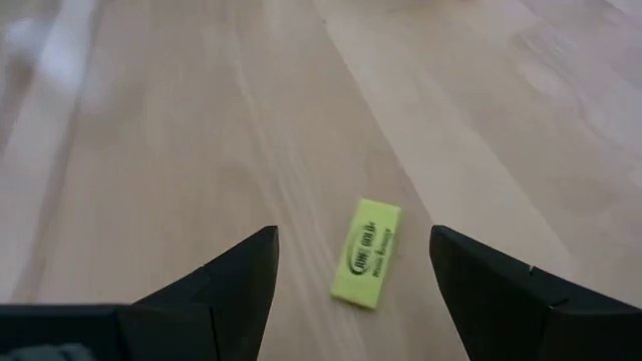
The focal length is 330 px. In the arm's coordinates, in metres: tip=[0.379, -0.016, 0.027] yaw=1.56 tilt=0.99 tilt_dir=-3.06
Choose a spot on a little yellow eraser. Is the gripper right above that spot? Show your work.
Little yellow eraser: at (366, 254)
Spot straight below the gripper: (358, 271)
Offset right in the picture ≈ 0.004 m
Offset up in the picture ≈ 0.007 m
Picture right, in the arm's axes = (cos(yaw), sin(yaw)) = (cos(1.56), sin(1.56)) = (0.011, 1.000)
Picture up, in the arm's axes = (-sin(yaw), cos(yaw)) = (-1.000, 0.011)
Move = offset right * picture right + offset up * picture up = 0.004 * (0.011, 1.000) + 0.007 * (-1.000, 0.011) = (-0.007, 0.004) m
Target = tip + move = (0.379, -0.016) + (-0.007, 0.004) = (0.372, -0.012) m
Length of the move = sqrt((-0.007)^2 + 0.004^2) = 0.008 m
Lined up (within 0.02 m)? 0.008 < 0.02, so yes
